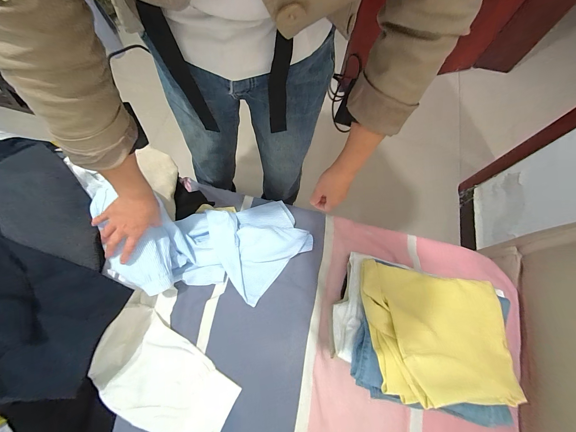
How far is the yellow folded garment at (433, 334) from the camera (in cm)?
46.7
